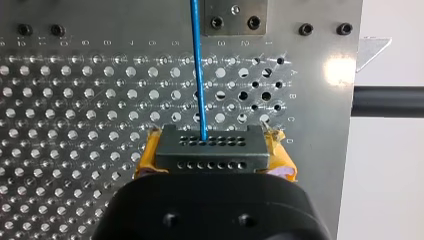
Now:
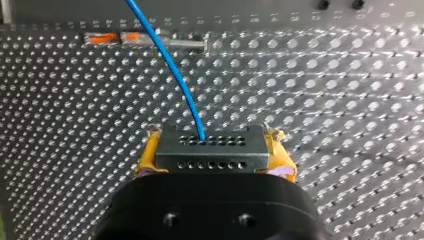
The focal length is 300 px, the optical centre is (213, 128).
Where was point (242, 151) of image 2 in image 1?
moved
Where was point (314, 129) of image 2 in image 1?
[43, 161]
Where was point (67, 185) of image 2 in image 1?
out of view
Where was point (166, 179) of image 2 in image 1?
on the gripper
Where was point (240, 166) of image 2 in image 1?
moved
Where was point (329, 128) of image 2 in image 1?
[58, 159]
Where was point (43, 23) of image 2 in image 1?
out of view
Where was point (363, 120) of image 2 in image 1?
[87, 150]
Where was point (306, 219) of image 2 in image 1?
on the gripper
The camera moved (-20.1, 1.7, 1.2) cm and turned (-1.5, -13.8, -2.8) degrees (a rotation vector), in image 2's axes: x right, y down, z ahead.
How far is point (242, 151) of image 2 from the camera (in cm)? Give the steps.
In image 1: it moved, so can't triangulate
Estimated depth ≈ 11.2 cm
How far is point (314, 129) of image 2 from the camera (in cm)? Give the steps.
In image 1: (43, 161)
Lens distortion: small
With the camera's turn undone = (43, 161) rotated by (1.5, 13.8, 2.8) degrees = (128, 144)
Parallax in x = 128 - 314 = -186 px
Pixels from centre = 128 - 213 = -85 px
Depth = (focal length · move right - pixels from centre · move ahead) / parallax = (300 · (-20.1) - (-85) · 1.2) / (-186) = (-6030 - (-102)) / (-186) = -5928 / (-186) = 31.9 cm
